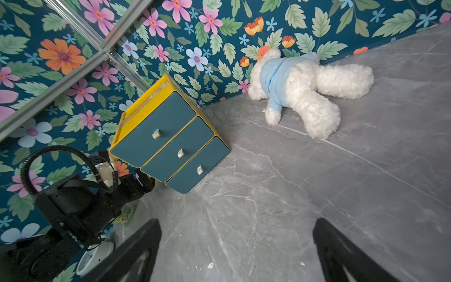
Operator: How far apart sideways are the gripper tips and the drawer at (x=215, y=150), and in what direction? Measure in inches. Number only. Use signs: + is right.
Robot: -2.0
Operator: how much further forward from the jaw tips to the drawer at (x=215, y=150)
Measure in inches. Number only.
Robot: 12.6
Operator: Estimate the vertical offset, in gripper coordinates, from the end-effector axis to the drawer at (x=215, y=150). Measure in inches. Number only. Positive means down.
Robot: 5.5
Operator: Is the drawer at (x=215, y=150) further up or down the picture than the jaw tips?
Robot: up
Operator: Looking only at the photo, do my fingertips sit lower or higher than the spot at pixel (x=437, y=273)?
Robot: higher
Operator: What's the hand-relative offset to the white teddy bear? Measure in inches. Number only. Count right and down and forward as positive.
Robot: (4.8, -1.3, 12.5)
